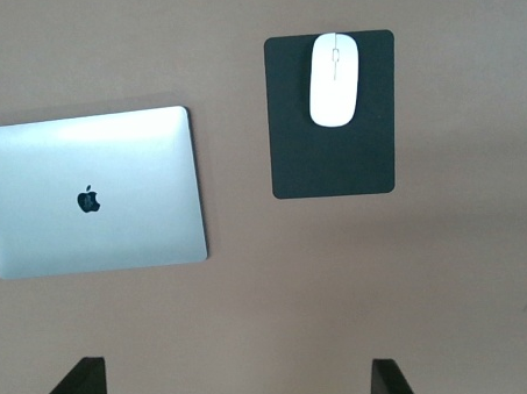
Seen from the camera, is the motion right or left when the hand shifts sideways from where the silver laptop is to where the white mouse is?
right
Held up at the same distance, which would hide a larger area of the wall behind it, the silver laptop or the white mouse?
the silver laptop
To push the silver laptop off the nearer of the photo's left and right edges, which side of it do I poke, left or right?
right
To drag a selection box from the center of the silver laptop to the center of the white mouse in top-origin pixel coordinates, would the y displacement be positive or negative?
negative
To photograph it on a seamless paper sweep, which of the white mouse or the silver laptop would need the longer sheet?
the silver laptop
